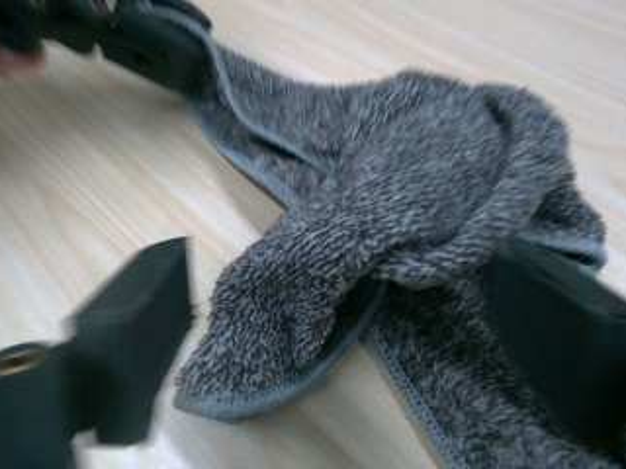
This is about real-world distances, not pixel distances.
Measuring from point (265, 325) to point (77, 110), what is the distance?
0.170 m

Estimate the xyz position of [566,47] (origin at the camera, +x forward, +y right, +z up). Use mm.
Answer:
(235, 139, 103)

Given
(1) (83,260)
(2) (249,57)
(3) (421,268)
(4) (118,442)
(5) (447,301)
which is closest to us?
(4) (118,442)

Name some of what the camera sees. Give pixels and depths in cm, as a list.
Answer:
- cloth (396, 167): 12.0 cm

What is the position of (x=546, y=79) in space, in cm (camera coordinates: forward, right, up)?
(22.4, 12.2, 8.1)

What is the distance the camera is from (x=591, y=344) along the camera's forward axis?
0.221ft

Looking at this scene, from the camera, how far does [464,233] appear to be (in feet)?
0.342

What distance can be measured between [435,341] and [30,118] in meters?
0.219

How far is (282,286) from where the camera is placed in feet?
0.360

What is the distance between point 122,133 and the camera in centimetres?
20.6

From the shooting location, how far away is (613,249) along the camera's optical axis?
0.176 m

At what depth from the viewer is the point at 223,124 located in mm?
199

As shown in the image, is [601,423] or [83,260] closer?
[601,423]

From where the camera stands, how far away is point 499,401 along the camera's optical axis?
12.5 cm

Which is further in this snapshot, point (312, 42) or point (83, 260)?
point (312, 42)

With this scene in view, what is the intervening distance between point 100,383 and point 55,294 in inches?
4.91

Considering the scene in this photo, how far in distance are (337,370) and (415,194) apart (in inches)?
2.99

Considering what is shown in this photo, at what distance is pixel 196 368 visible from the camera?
118 millimetres
